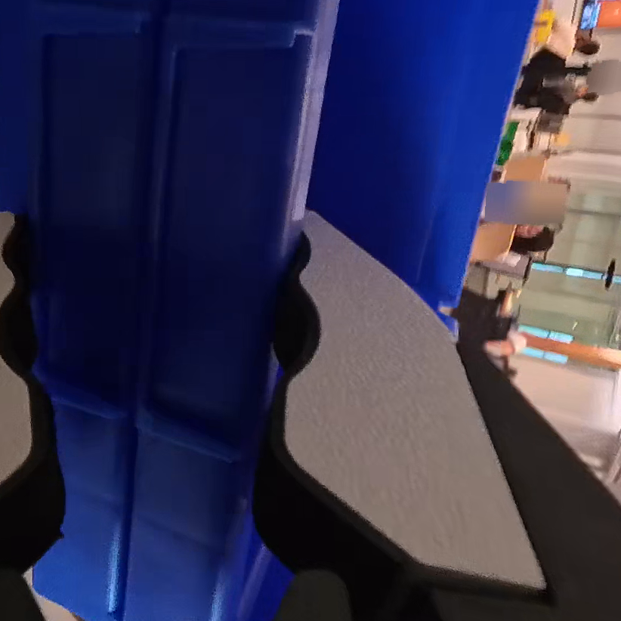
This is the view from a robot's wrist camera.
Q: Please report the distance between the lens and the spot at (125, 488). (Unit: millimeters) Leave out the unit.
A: 131
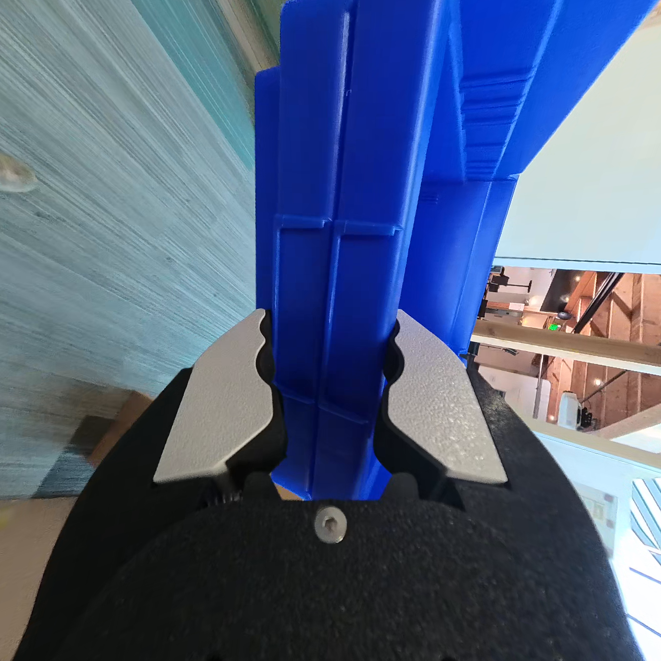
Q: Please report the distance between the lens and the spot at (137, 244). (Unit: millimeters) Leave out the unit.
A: 1138
